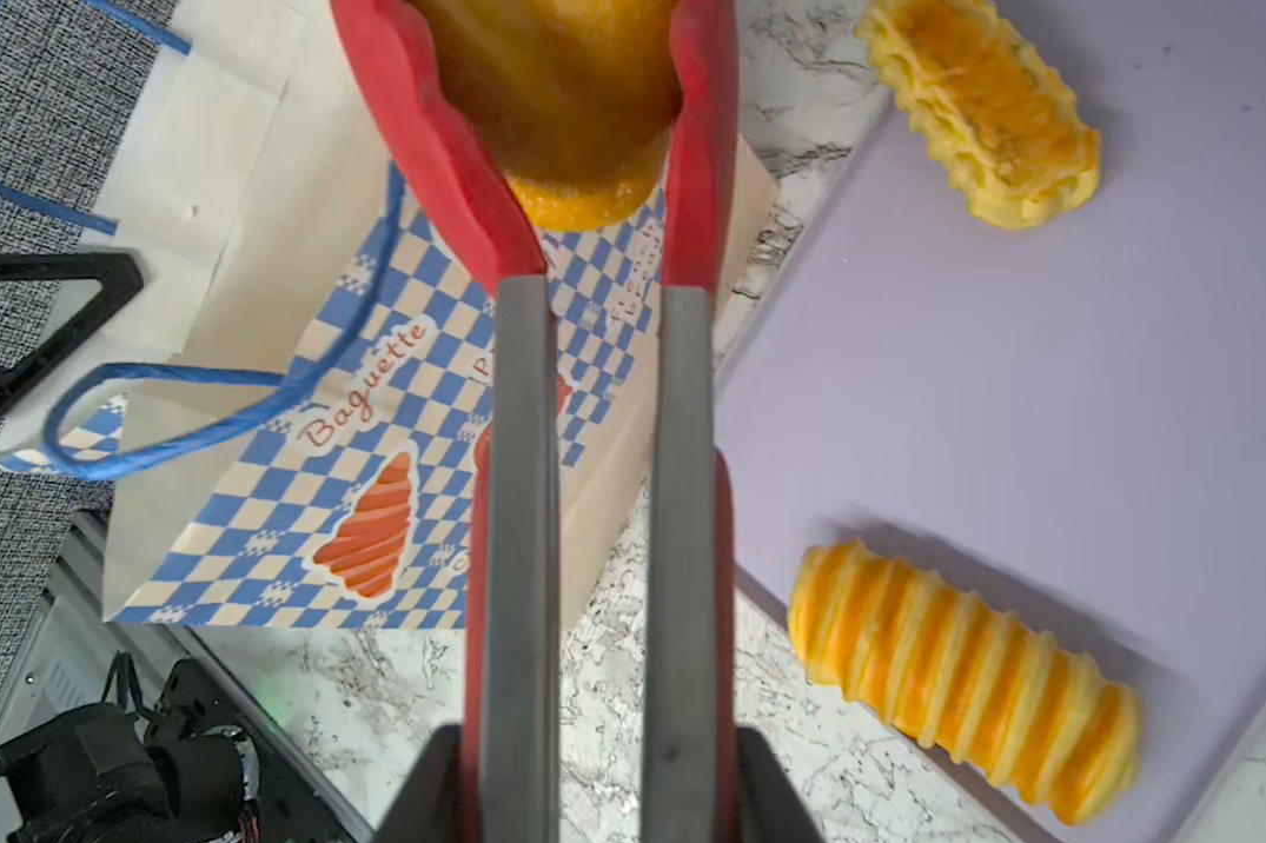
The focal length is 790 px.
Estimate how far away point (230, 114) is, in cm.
33.9
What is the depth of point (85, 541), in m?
0.722
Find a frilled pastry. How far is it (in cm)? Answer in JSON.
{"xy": [943, 664], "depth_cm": 33.4}
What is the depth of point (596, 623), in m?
0.468
